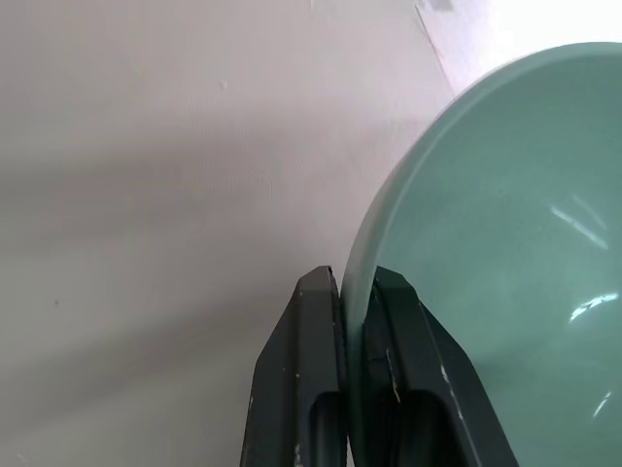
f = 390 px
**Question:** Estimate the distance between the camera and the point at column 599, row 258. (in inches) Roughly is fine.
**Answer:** 5 inches

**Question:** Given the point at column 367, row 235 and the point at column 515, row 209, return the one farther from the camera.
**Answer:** The point at column 515, row 209

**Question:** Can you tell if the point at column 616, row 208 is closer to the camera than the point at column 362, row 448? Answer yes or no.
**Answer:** No

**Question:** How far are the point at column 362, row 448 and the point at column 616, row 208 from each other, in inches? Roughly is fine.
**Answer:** 4 inches

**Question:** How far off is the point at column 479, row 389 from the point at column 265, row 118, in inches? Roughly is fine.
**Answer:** 4 inches

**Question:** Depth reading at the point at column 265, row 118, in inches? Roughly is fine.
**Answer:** 5 inches

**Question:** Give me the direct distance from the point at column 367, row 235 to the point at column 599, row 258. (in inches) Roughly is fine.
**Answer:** 4 inches

